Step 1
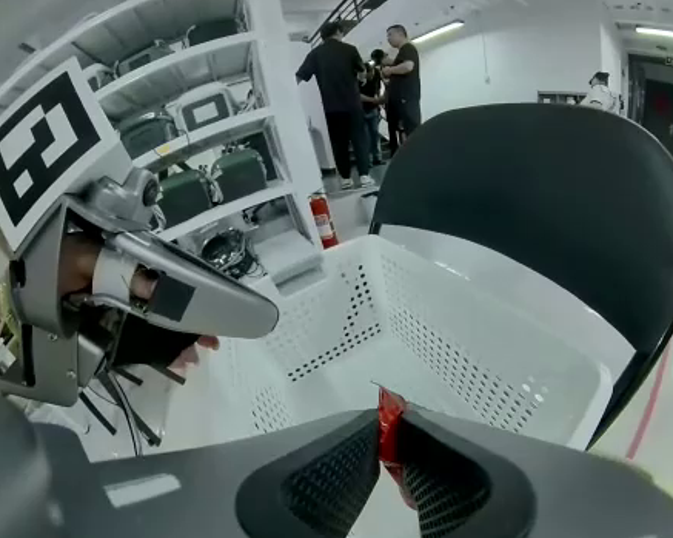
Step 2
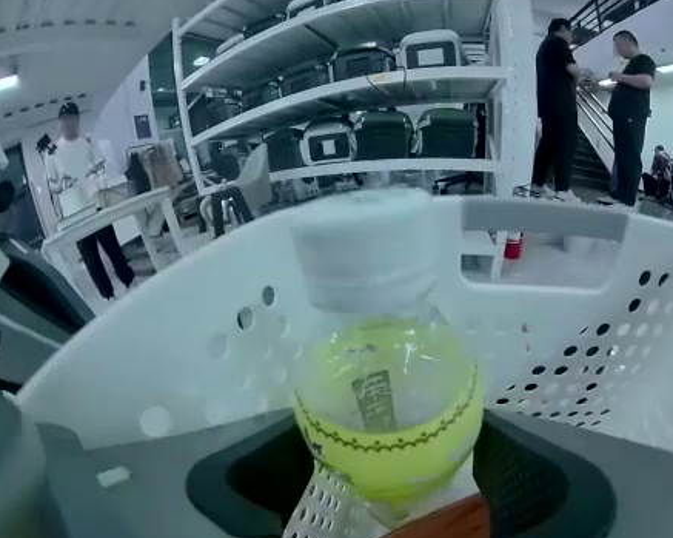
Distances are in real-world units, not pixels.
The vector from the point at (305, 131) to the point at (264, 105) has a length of 27.1cm.
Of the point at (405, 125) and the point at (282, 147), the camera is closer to the point at (405, 125).
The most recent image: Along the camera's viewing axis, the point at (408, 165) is 105.0cm out.
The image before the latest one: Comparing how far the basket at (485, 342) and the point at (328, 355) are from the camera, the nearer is the basket at (485, 342).
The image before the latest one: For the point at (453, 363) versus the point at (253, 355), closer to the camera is the point at (453, 363).
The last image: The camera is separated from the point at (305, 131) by 129.8cm.
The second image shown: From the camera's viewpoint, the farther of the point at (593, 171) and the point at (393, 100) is the point at (593, 171).
